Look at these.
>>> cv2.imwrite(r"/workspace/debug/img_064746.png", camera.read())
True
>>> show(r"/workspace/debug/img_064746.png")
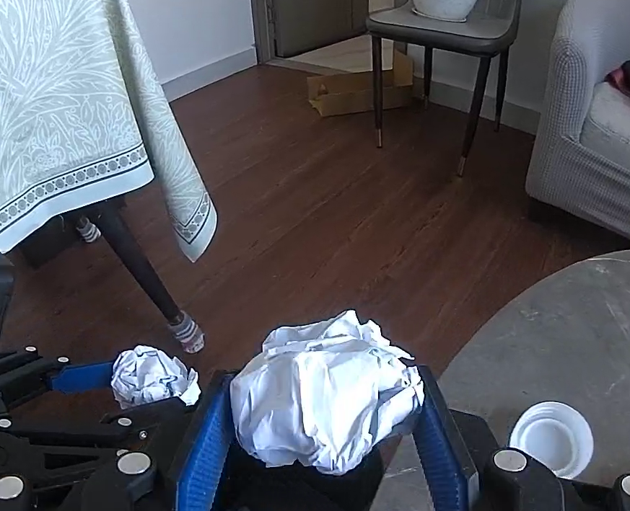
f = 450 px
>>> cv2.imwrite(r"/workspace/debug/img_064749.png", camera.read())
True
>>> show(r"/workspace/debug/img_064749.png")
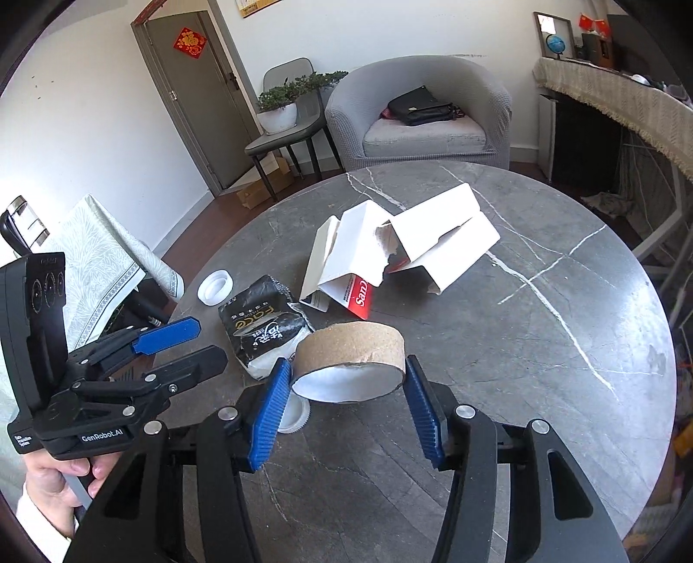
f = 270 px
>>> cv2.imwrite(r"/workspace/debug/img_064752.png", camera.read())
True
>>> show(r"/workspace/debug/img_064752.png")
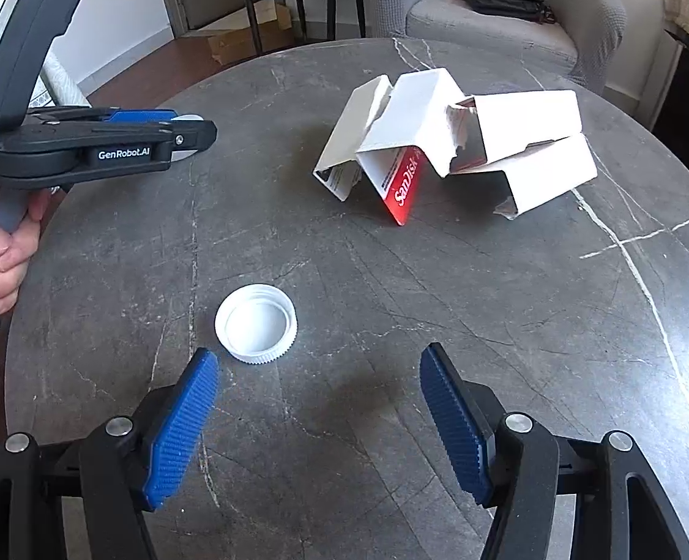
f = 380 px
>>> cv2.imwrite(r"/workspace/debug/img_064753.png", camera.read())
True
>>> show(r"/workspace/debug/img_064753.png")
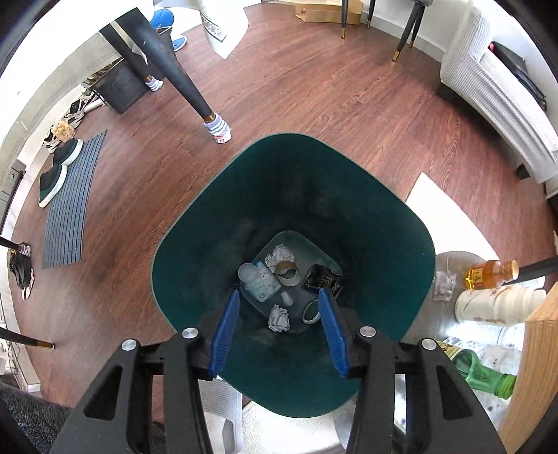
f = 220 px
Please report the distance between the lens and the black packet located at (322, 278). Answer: 41.7 centimetres
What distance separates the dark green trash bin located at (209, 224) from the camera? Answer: 22.8 centimetres
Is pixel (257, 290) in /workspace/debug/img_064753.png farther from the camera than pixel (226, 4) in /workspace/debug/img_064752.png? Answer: no
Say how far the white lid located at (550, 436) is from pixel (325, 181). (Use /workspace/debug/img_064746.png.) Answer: 116.9 centimetres
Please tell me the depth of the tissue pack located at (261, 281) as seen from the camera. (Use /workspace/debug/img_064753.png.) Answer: 42.0 centimetres
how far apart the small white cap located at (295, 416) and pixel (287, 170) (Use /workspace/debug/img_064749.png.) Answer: 180.0 centimetres
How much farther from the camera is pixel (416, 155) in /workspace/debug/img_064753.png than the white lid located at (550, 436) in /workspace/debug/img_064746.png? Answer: 33.5 centimetres
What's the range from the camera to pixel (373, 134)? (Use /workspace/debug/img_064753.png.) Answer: 52.9 centimetres
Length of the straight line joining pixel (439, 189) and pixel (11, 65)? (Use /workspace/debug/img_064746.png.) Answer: 111.7 centimetres
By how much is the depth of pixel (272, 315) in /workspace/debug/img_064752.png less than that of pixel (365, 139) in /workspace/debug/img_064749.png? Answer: 76.5 centimetres
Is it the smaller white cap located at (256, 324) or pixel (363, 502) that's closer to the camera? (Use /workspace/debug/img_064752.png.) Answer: pixel (363, 502)
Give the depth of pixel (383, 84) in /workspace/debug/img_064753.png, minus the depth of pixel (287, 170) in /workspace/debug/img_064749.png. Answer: -106.5 centimetres
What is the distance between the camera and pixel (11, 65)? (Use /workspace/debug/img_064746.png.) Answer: 34.8 centimetres
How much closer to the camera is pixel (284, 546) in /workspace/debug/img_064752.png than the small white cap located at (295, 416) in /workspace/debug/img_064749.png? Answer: 4.9 centimetres
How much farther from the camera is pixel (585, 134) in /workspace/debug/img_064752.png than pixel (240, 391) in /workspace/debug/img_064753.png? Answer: 8.4 centimetres
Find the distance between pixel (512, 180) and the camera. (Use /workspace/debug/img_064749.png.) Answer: 25.1 centimetres
